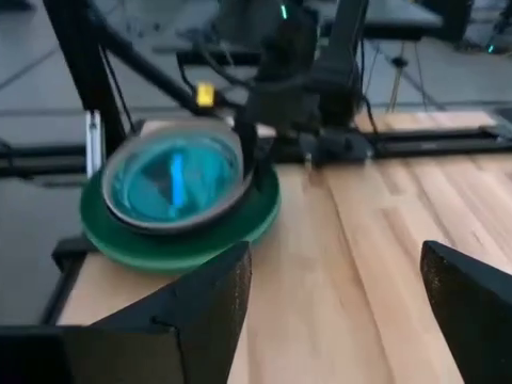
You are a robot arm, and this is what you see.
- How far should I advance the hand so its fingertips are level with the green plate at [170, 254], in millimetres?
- 234 millimetres
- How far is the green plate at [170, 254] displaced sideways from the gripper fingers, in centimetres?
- Left 16.3 centimetres
